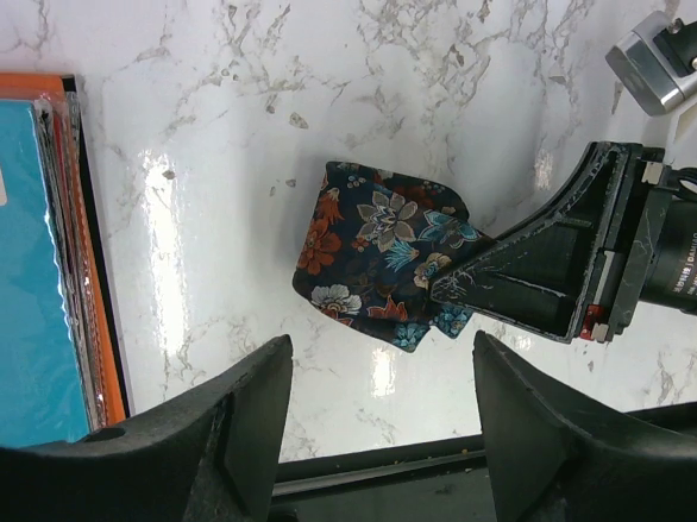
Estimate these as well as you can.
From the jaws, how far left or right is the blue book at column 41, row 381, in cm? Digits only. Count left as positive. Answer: 16
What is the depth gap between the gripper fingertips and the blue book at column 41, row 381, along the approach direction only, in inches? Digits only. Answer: 1
